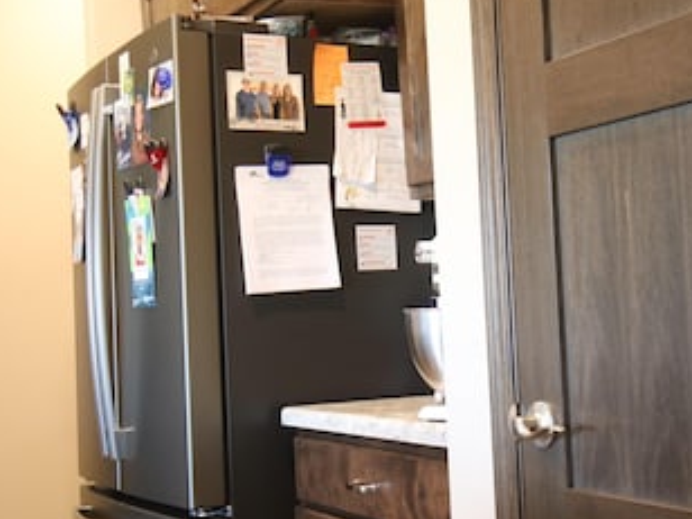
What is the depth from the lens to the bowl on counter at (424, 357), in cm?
229.9
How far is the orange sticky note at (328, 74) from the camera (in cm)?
258.0
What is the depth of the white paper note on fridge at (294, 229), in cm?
250.8
